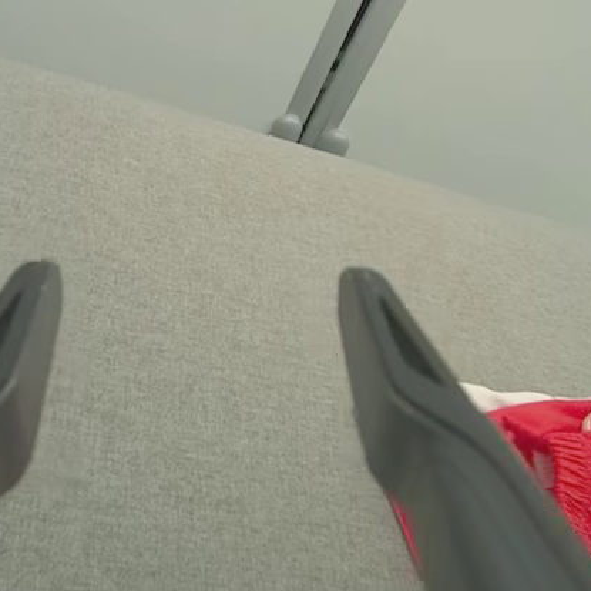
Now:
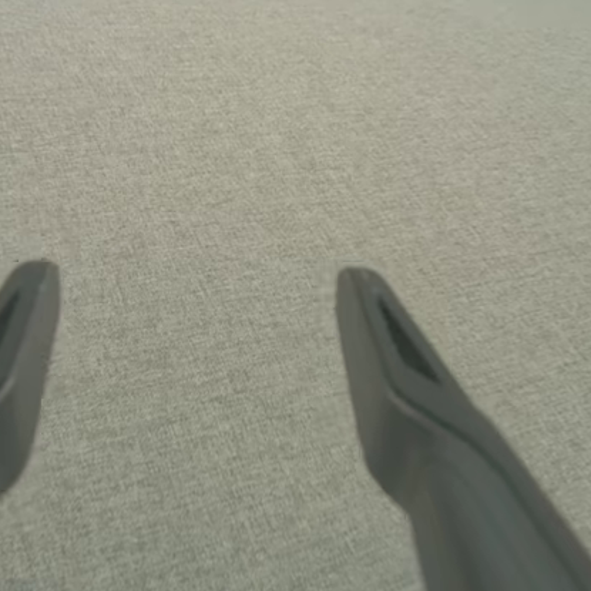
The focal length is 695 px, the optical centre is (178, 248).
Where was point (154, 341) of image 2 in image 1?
[294, 343]
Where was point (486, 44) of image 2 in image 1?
[567, 263]
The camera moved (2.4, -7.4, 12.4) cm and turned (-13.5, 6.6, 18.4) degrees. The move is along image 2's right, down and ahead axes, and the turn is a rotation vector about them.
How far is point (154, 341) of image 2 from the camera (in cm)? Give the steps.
In image 1: (294, 343)
Lens distortion: small
With the camera's turn undone = (294, 343) rotated by (13.5, -6.6, -18.4) degrees = (212, 153)
Shift in y = 153 - 341 = -188 px
Pixels from centre = 153 - 248 = -95 px
Depth = (focal length · move down - pixels from centre · move ahead) / shift = (695 · (-7.4) - (-95) · 12.4) / (-188) = (-5143 - (-1178)) / (-188) = -3965 / (-188) = 21.1 cm
